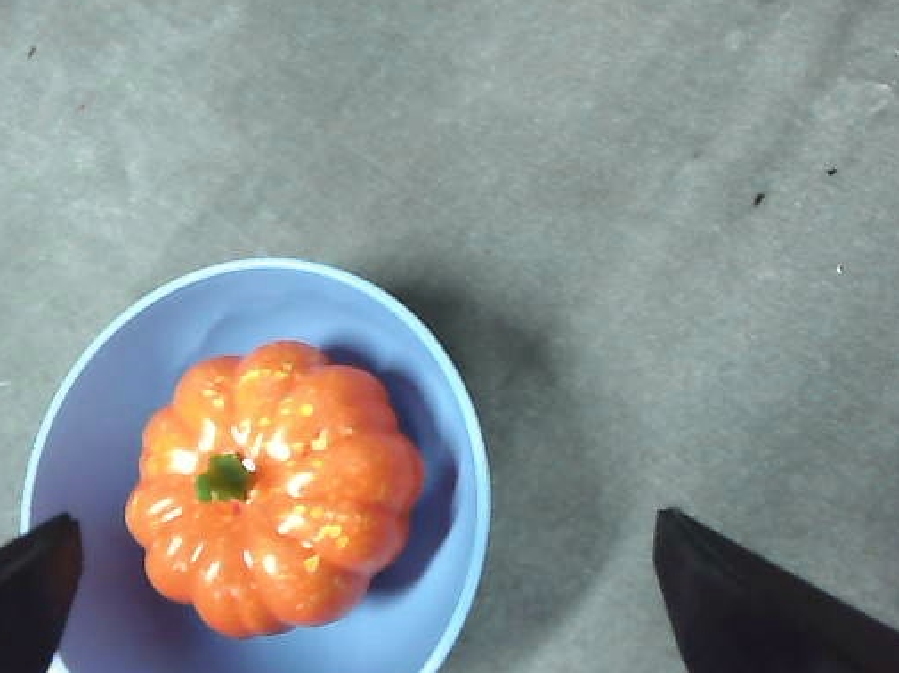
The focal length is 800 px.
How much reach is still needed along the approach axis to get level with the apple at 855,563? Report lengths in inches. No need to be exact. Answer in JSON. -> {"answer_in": null}
